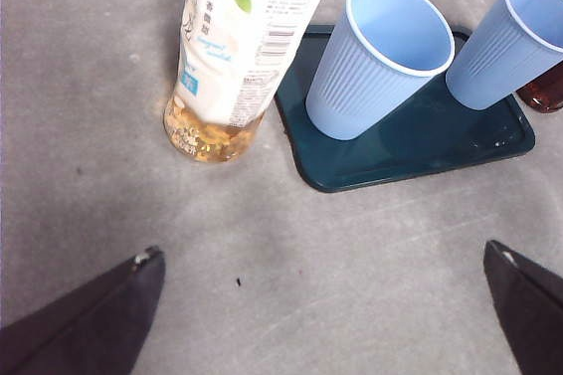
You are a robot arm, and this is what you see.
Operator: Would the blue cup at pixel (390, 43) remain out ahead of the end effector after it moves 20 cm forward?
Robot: yes
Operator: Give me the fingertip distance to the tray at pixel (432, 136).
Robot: 0.331 m in a straight line.
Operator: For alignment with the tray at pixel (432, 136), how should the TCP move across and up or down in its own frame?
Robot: Go 0.102 m to the right and 0.072 m down.
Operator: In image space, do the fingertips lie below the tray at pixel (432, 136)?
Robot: Yes.
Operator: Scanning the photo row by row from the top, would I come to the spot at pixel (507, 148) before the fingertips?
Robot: Yes.
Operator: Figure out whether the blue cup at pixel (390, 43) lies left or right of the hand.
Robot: Right, judging by the image.
